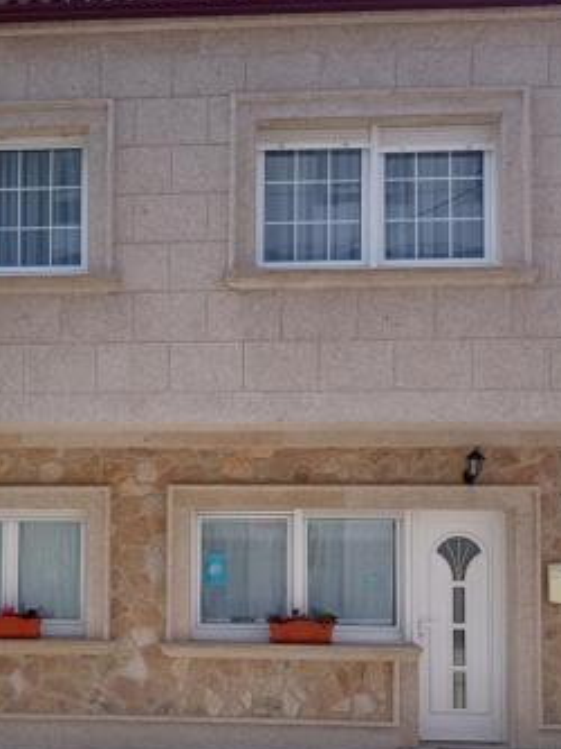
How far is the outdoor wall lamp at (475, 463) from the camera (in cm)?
910.9
